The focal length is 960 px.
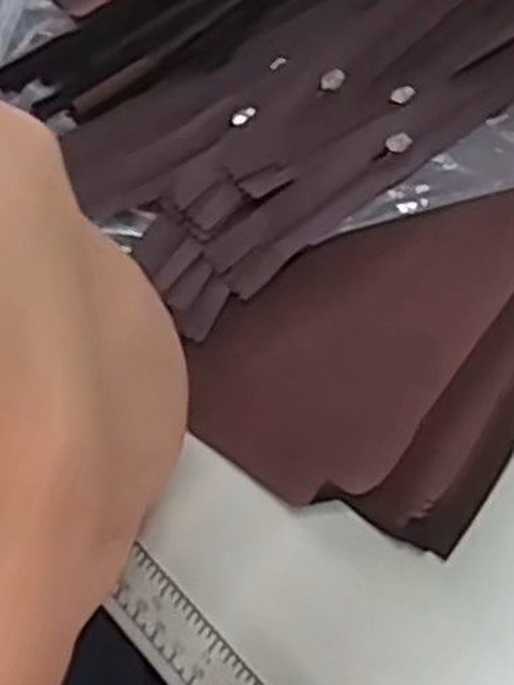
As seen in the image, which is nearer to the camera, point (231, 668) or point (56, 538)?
point (56, 538)

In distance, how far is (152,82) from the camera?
0.403 metres

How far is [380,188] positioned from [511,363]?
0.088m

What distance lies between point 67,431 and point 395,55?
0.341m

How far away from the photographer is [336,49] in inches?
16.27

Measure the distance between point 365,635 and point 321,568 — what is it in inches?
0.99

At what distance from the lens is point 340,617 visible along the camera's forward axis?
1.153ft

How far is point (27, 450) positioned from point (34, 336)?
0.014 metres

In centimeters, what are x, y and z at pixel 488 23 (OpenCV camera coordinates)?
(10.8, -14.7, 42.3)

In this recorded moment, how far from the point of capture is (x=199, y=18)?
0.411m

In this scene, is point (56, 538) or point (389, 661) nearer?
point (56, 538)

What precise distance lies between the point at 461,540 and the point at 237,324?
0.366ft

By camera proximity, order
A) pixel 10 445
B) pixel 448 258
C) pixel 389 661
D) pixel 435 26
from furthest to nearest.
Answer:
pixel 435 26 → pixel 448 258 → pixel 389 661 → pixel 10 445

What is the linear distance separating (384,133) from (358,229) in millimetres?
47

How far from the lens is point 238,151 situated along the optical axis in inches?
15.54

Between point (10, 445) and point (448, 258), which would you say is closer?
point (10, 445)

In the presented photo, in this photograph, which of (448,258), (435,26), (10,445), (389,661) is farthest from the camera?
(435,26)

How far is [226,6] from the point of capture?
414 millimetres

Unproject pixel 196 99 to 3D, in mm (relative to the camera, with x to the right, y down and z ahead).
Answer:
(-27, -105, 405)

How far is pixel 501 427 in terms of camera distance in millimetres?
360

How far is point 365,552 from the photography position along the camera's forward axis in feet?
1.171

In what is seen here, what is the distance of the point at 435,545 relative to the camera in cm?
34.8

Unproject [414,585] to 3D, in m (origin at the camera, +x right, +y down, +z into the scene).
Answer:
(0.054, 0.082, 0.352)
